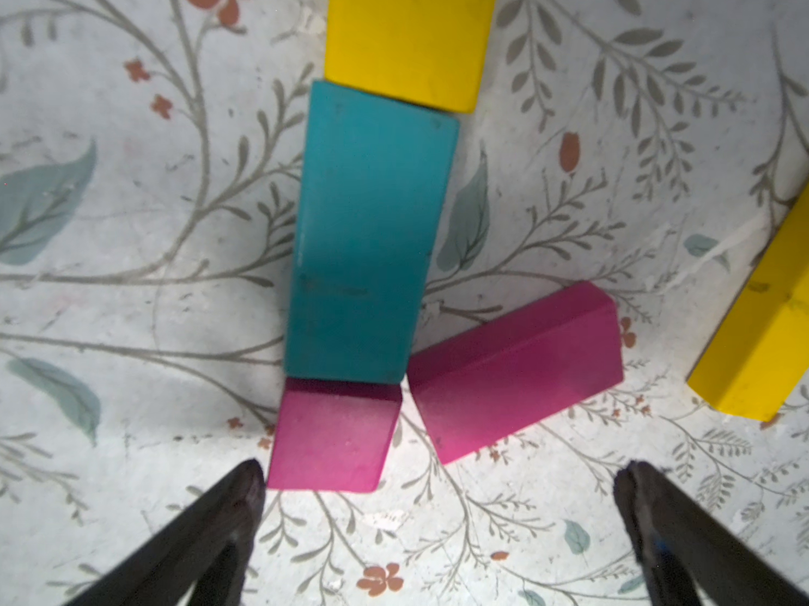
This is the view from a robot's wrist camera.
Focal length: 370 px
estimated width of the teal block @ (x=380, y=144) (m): 0.03
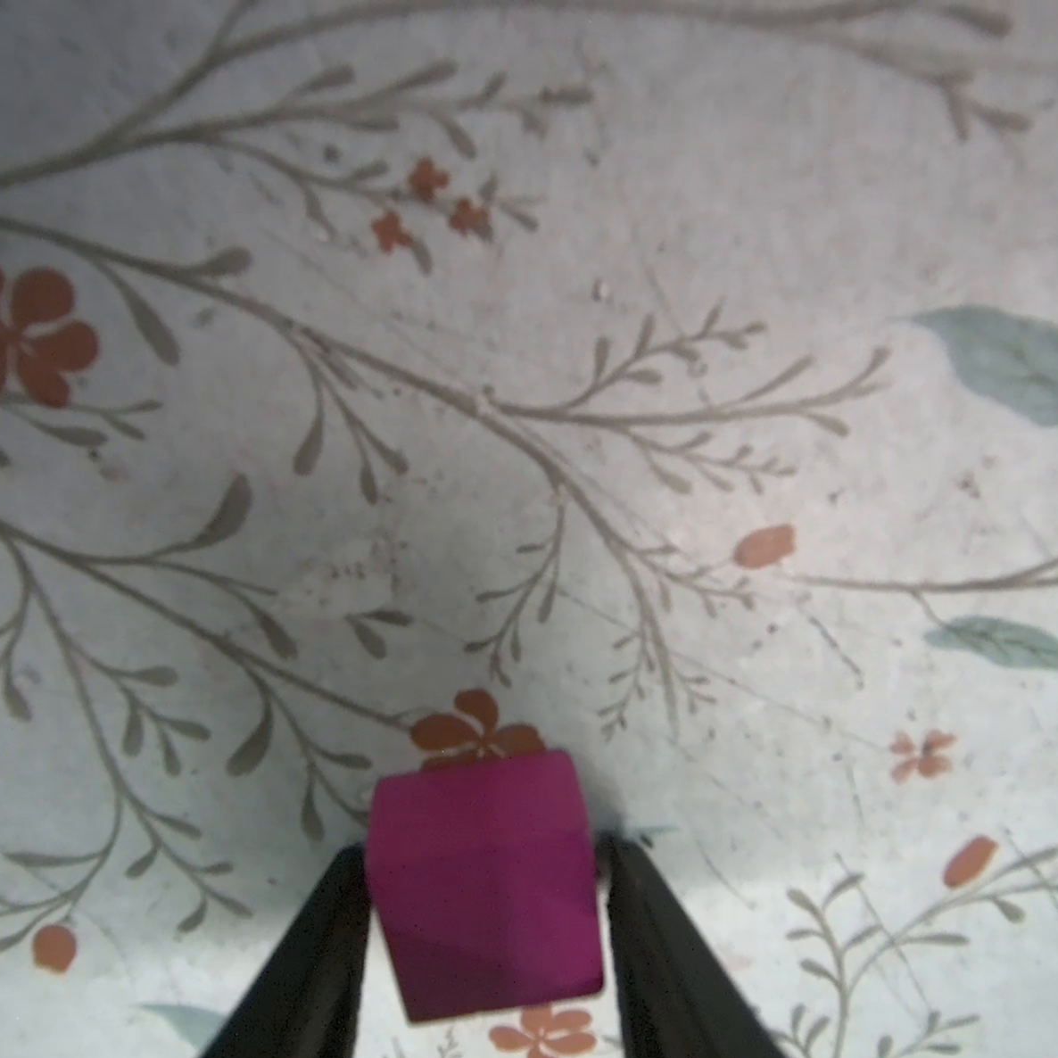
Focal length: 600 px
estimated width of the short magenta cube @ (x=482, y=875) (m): 0.03
